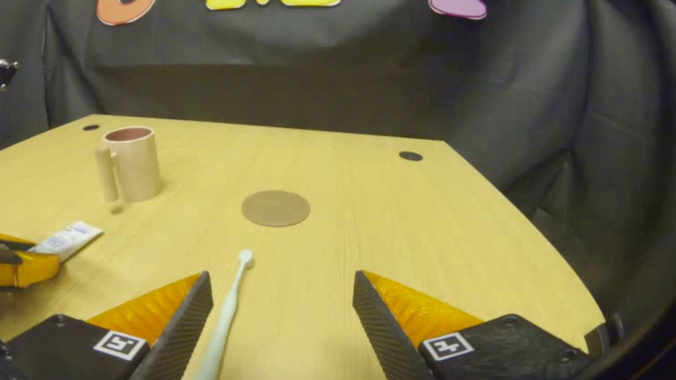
Nearer to camera: the toothpaste near x=68, y=238, or the coaster near x=276, y=208? Reply in plain English.
Depth-wise, of the toothpaste near x=68, y=238 and the coaster near x=276, y=208, the nearer is the toothpaste.

Range to the cup near x=131, y=163 (centimeters)? Reply in plain English.
The distance between the lens and the cup near x=131, y=163 is 28.3cm.

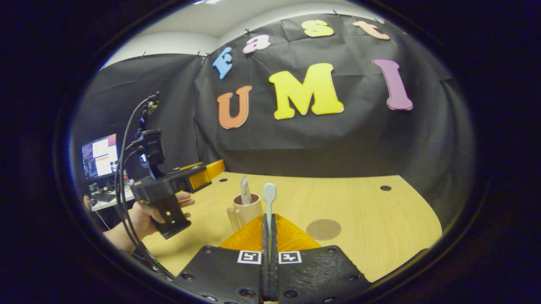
Nearer to camera: the round brown coaster near x=323, y=229, or the pale toothbrush near x=268, y=198? Reply in plain English.
Depth-wise, of the round brown coaster near x=323, y=229 and the pale toothbrush near x=268, y=198, the nearer is the pale toothbrush.

Range to the spot at pixel x=247, y=97 (centimeters)? Reply in plain English.
The distance between the lens and the spot at pixel x=247, y=97 is 75.5cm.

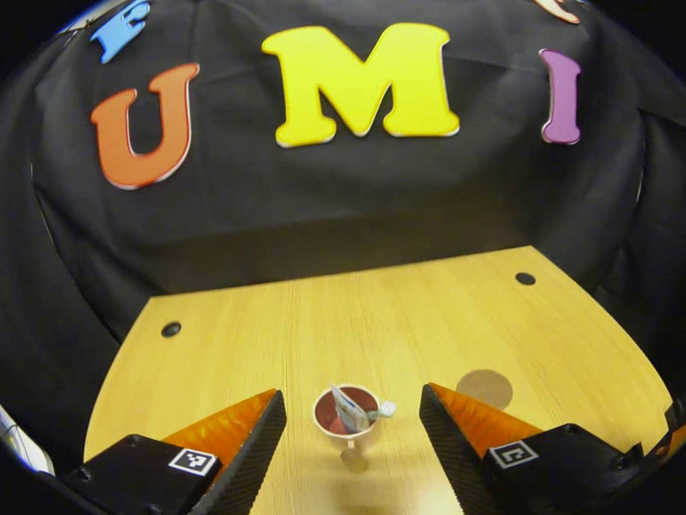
Nearer to camera: the spot at pixel x=161, y=425, or the spot at pixel x=432, y=127? Reply in plain English.
Depth-wise, of the spot at pixel x=161, y=425 and the spot at pixel x=432, y=127, the nearer is the spot at pixel x=161, y=425.

Range to the spot at pixel x=478, y=192 (centimeters)? Reply in plain English.
The distance between the lens and the spot at pixel x=478, y=192 is 51.9cm.

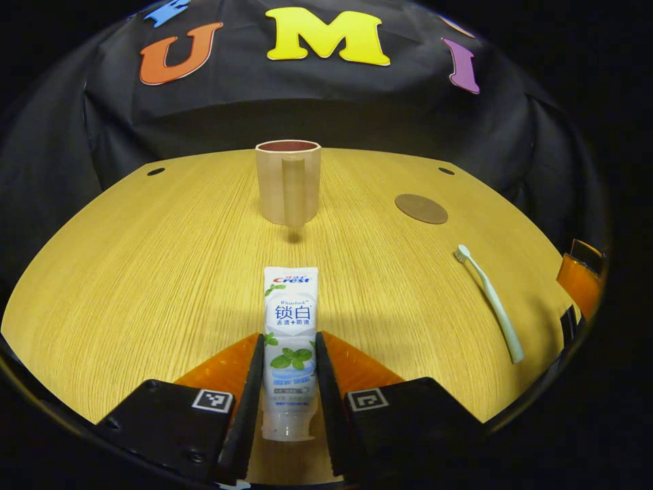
Nearer to camera: the round brown coaster near x=421, y=208, or the beige cup near x=288, y=182? Reply in plain English.
Depth-wise, of the round brown coaster near x=421, y=208 and the beige cup near x=288, y=182, the nearer is the beige cup.

Range to the spot at pixel x=205, y=192 (centimeters)? Reply in plain English.
The distance between the lens and the spot at pixel x=205, y=192 is 29.5cm.

